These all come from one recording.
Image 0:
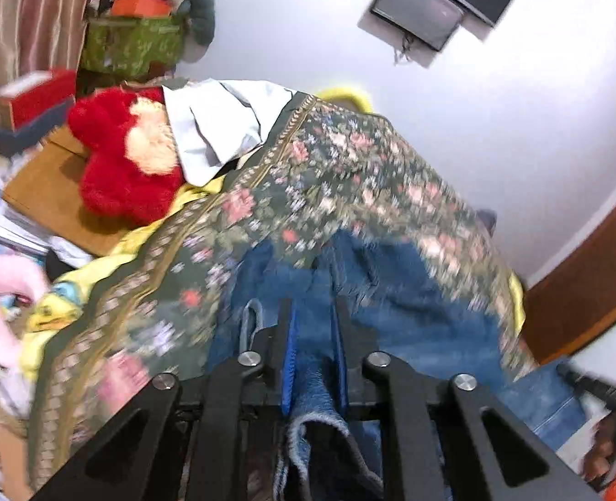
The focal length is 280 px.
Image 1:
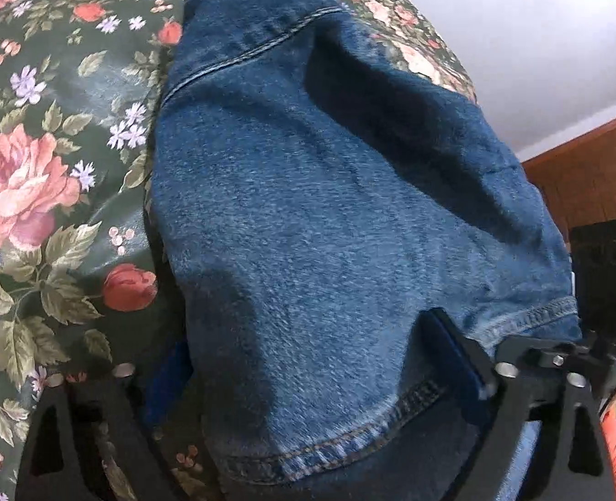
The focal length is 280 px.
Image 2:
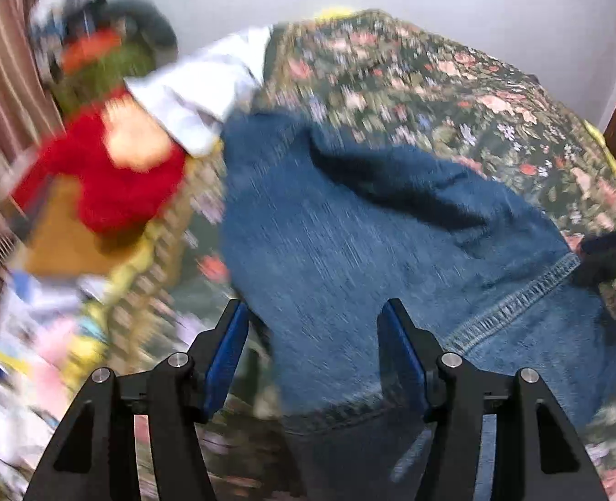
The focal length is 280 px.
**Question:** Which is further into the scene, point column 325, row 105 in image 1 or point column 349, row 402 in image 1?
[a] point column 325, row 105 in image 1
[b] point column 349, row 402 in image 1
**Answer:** a

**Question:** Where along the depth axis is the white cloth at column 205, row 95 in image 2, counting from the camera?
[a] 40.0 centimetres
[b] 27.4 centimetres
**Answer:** a

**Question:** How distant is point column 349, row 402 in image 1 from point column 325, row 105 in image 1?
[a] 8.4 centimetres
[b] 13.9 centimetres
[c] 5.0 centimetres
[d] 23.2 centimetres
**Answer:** b

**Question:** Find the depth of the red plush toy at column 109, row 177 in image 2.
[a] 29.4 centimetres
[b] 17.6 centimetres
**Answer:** a

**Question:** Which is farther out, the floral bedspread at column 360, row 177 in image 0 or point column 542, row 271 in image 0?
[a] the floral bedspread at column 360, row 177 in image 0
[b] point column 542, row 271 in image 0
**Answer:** b

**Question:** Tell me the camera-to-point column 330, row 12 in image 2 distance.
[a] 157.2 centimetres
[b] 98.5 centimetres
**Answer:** b

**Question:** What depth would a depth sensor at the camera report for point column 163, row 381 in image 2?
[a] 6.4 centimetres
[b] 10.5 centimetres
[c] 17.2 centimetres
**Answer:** a

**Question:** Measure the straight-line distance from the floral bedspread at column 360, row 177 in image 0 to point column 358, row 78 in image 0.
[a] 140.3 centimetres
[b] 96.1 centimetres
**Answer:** b

